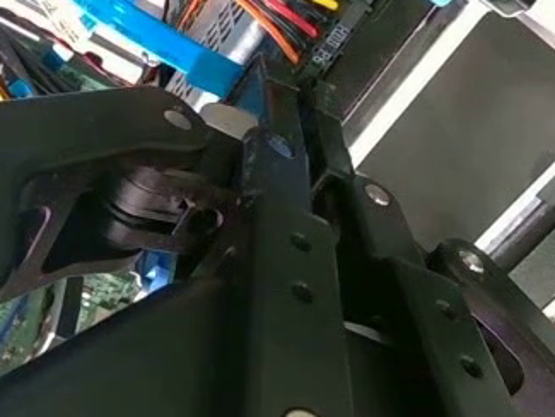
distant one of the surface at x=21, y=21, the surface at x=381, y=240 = surface at x=21, y=21
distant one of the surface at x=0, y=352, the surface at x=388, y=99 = surface at x=0, y=352
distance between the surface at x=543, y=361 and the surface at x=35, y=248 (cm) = 7.9
